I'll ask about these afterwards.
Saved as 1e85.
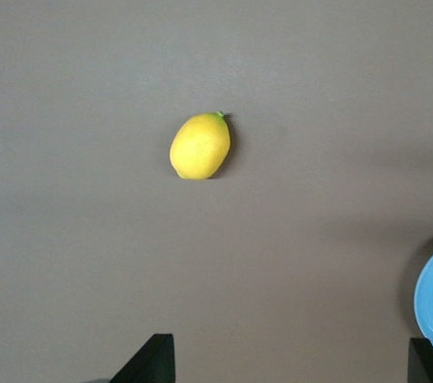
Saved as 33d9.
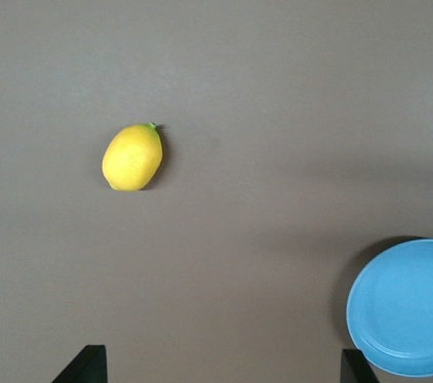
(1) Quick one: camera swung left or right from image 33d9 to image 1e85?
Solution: left
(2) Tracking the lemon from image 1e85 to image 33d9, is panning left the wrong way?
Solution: no
